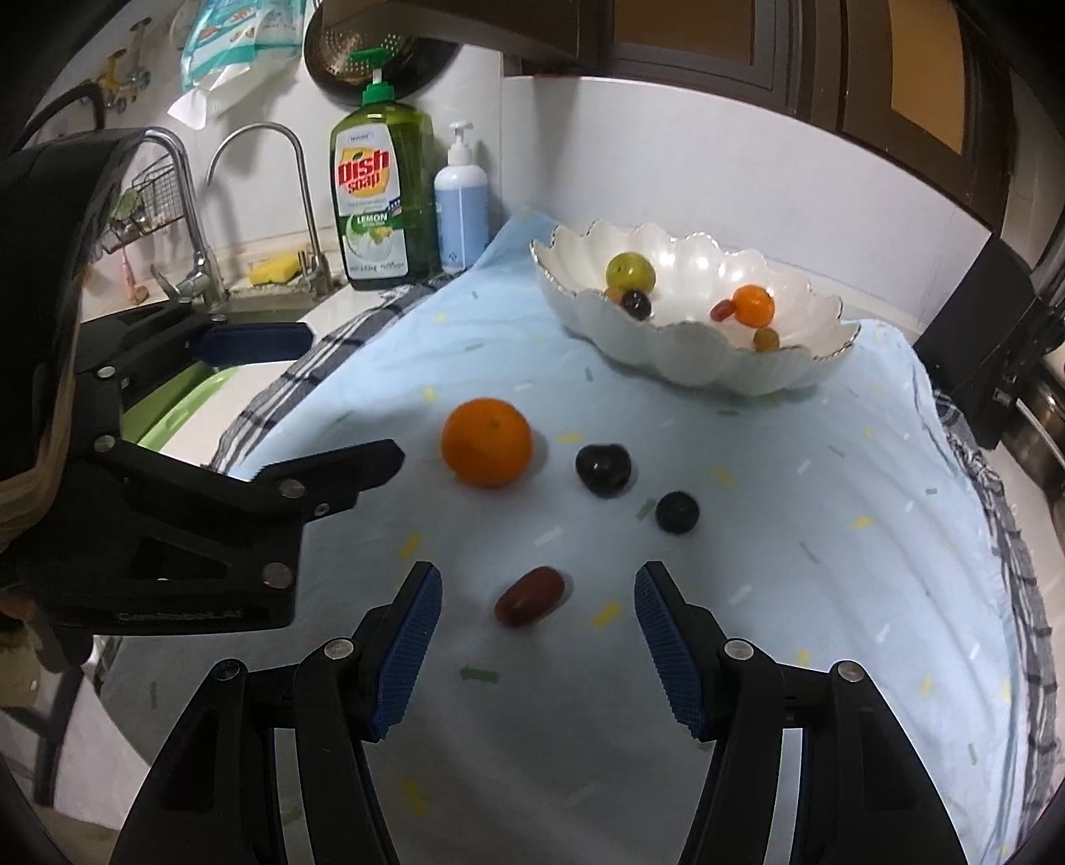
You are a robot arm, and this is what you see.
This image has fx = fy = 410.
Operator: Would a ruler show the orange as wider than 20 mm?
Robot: yes
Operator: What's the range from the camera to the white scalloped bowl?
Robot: Looks like 228 mm.
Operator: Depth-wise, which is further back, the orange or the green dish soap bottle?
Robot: The green dish soap bottle is the farther one.
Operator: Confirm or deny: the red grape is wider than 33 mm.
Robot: no
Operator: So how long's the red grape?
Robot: It's 31 mm long.
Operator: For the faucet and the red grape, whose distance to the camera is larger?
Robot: Probably the faucet.
